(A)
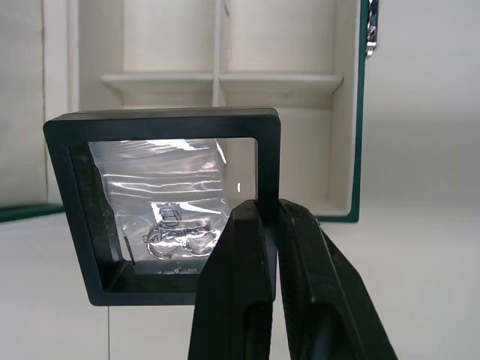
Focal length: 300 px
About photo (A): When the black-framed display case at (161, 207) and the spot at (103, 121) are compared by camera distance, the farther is the black-framed display case at (161, 207).
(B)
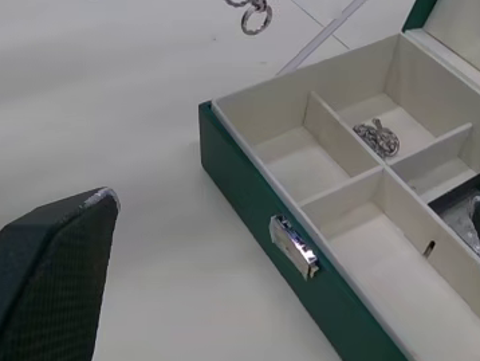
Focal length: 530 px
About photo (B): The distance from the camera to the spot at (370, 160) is 33.2 cm.
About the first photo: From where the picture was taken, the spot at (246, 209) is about 9.3 cm away.
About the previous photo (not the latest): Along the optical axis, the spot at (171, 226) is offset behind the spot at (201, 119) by 2.4 cm.
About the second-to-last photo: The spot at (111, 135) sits 8.9 cm from the camera.
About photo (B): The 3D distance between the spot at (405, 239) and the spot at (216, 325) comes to 12.8 cm.
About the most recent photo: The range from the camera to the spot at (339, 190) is 31.1 cm.
